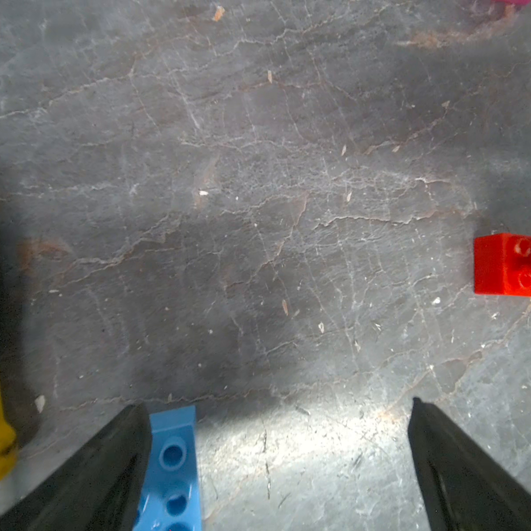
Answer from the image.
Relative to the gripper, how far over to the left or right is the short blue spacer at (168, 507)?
Close to 41 mm left.
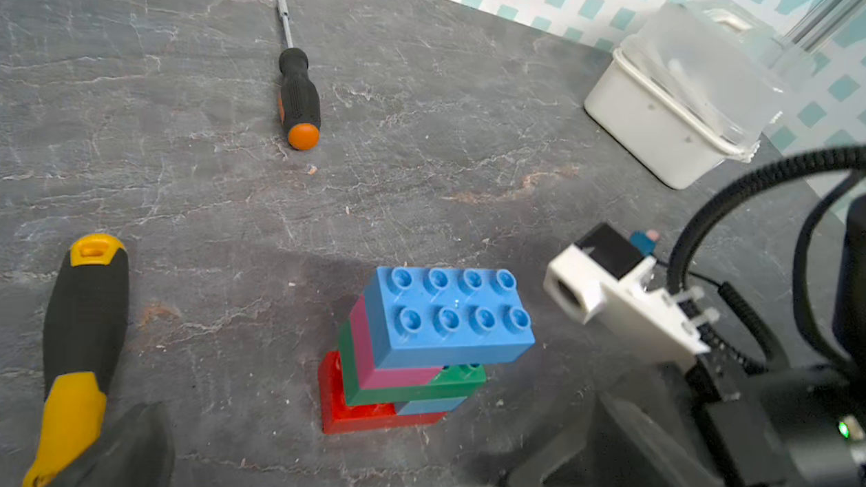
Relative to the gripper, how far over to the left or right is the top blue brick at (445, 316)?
Close to 29 mm right.
